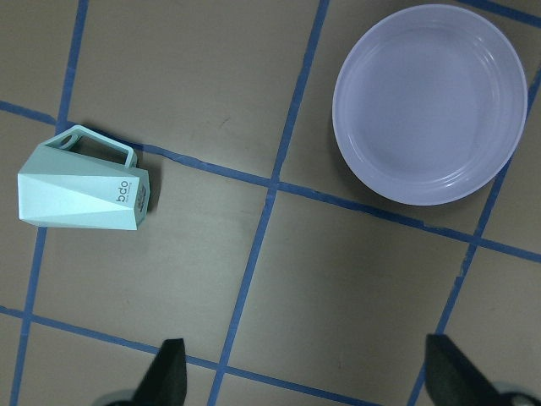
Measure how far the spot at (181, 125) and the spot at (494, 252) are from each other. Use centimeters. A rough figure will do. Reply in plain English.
The estimated distance from the spot at (494, 252) to the spot at (181, 125) is 39 centimeters.
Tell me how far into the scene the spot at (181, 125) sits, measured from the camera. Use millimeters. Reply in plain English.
The estimated depth of the spot at (181, 125) from the camera is 432 millimeters.
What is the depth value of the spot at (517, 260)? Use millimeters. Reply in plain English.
The spot at (517, 260) sits 461 millimeters from the camera.
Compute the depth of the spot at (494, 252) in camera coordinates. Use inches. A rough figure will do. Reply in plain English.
The spot at (494, 252) is at a depth of 18 inches.
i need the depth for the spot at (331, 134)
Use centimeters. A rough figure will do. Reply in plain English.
The z-distance from the camera to the spot at (331, 134) is 43 centimeters.
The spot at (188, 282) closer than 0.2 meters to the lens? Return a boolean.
false
